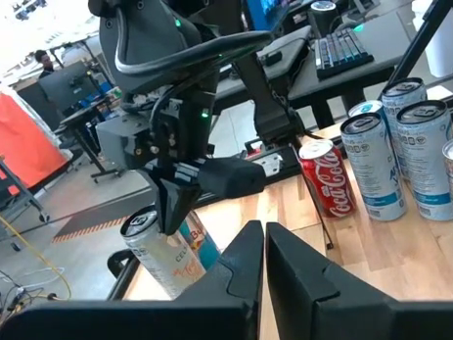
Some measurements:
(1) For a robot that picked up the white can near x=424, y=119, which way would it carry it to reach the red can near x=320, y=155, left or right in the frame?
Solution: left
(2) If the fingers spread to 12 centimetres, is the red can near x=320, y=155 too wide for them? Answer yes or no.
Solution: no
